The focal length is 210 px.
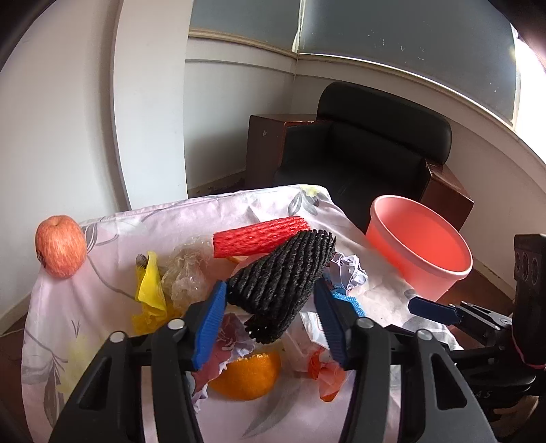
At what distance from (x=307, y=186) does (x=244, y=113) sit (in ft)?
3.472

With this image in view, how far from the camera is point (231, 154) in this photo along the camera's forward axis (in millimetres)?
1279

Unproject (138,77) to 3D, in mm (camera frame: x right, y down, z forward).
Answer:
(-437, -509, 445)

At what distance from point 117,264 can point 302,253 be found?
0.744 feet

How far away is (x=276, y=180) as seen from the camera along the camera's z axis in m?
0.826

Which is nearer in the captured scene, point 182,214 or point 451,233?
point 182,214

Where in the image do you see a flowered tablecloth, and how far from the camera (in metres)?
(113, 307), 0.168 metres

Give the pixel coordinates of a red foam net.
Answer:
(259, 235)

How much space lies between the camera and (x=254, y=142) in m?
0.837

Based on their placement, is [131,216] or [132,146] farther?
[132,146]

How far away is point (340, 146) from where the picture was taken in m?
1.029

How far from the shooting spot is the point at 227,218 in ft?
1.005

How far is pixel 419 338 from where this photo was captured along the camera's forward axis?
0.059 m

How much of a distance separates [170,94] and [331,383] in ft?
2.823

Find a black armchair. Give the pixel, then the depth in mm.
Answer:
(369, 153), 957 mm

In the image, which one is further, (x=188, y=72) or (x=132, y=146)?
(x=188, y=72)

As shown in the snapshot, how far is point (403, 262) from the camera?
0.244 m

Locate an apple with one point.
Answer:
(61, 250)

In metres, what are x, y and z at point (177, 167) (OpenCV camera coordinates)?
(-0.388, -0.266, 0.778)

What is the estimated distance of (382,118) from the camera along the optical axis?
2.945ft

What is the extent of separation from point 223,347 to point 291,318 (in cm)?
5.1

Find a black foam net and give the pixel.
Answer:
[283, 273]

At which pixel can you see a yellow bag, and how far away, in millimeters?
(150, 286), 152 millimeters
